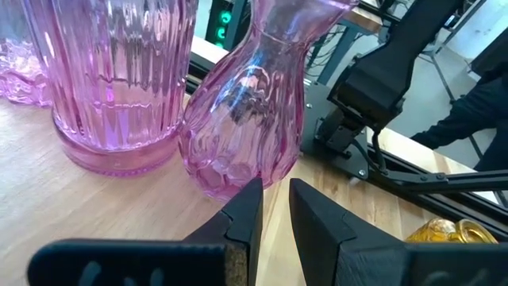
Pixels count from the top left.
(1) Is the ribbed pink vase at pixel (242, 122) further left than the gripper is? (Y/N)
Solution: Y
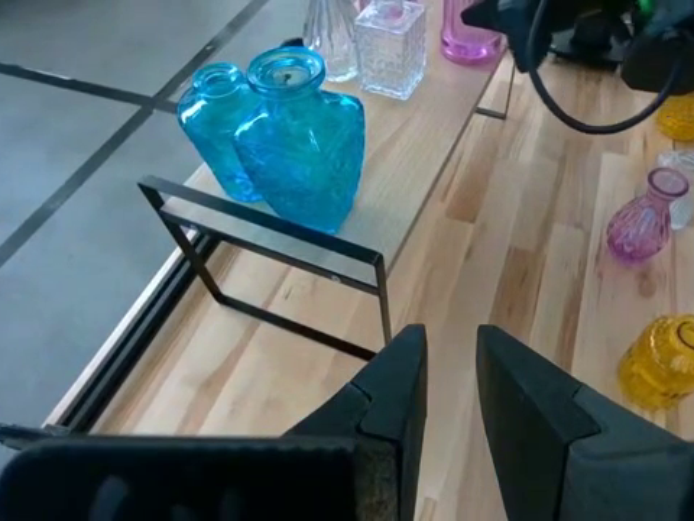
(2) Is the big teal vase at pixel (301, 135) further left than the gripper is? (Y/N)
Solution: Y
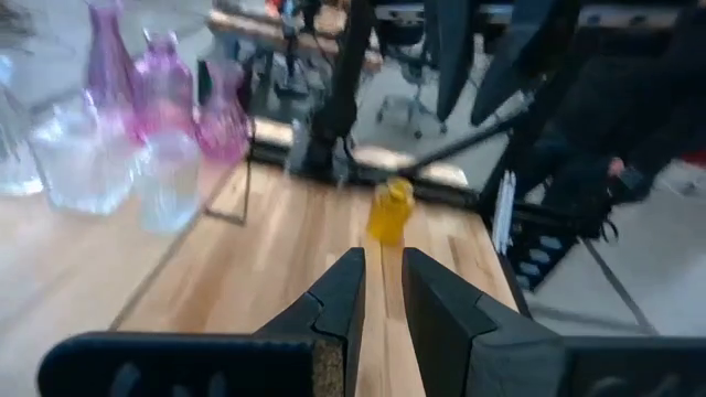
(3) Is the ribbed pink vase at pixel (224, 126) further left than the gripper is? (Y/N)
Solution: Y
